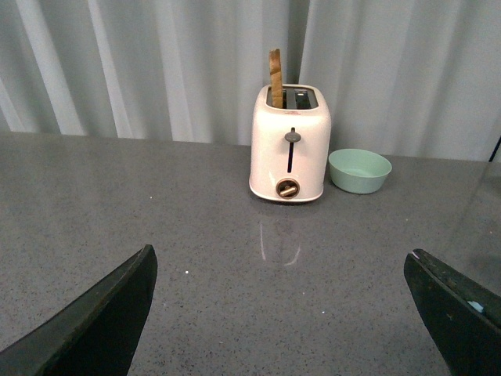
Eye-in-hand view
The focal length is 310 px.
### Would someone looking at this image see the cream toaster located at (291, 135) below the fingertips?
no

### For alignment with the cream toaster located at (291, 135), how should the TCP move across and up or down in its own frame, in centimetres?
right by 5.3 and down by 9.0

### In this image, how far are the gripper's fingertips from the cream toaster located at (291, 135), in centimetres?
38.3

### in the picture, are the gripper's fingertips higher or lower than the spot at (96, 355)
higher

